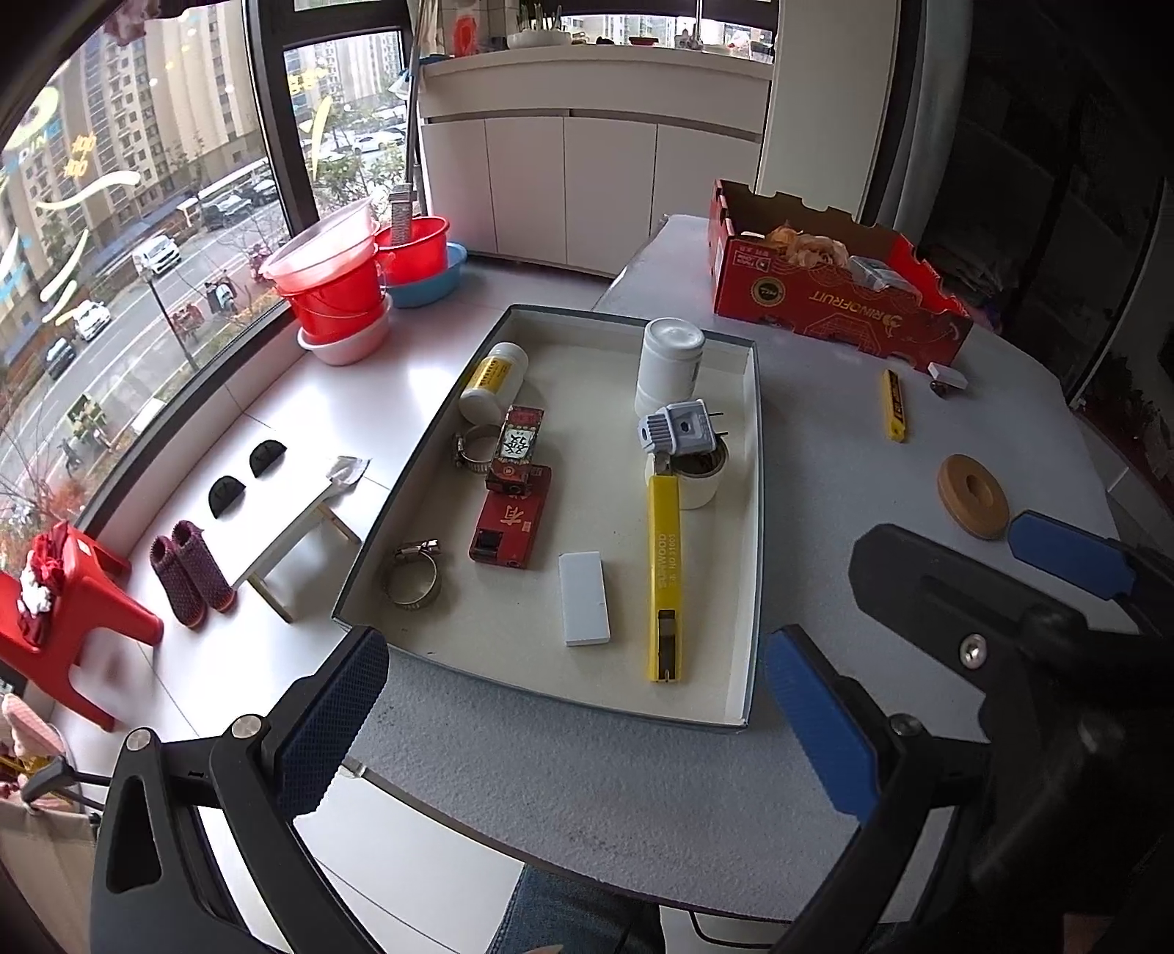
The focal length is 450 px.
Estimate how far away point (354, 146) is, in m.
1.07
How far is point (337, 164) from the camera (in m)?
1.06
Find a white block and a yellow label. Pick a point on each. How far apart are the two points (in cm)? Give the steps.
White block: pixel (584, 599), depth ≈ 23.0 cm
Yellow label: pixel (492, 381), depth ≈ 29.2 cm
Difference across the image ≈ 14.4 cm
Depth difference = 29.2 − 23.0 = 6.2 cm
Total distance = √(difference across the image² + depth difference²) = √(14.4² + 6.2²) = 15.7 cm
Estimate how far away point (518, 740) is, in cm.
19.9
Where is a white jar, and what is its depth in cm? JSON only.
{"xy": [670, 362], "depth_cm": 26.4}
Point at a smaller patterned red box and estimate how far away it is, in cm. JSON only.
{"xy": [519, 447], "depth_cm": 27.2}
